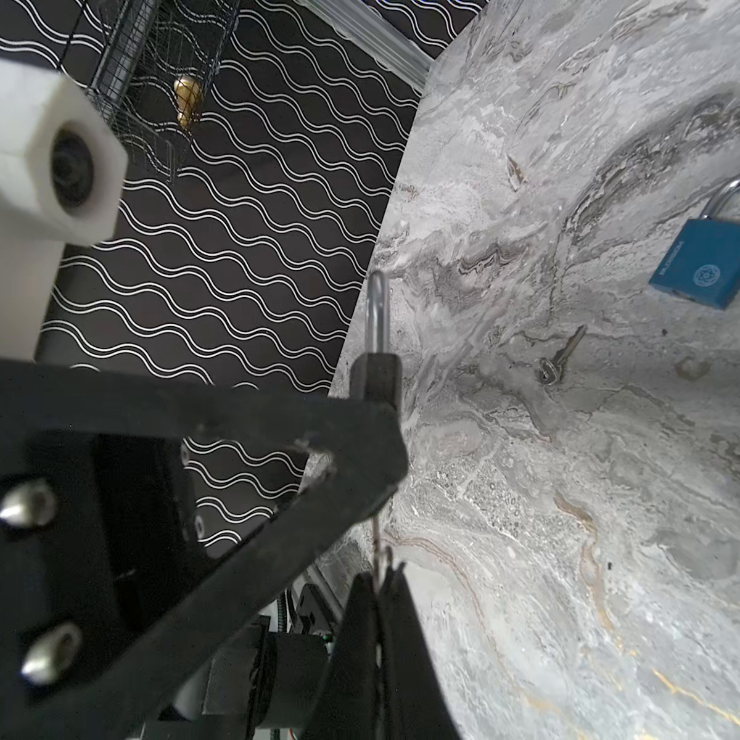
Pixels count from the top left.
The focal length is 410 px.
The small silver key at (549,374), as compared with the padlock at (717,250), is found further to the left in the image.
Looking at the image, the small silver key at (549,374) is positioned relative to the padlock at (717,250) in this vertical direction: down.
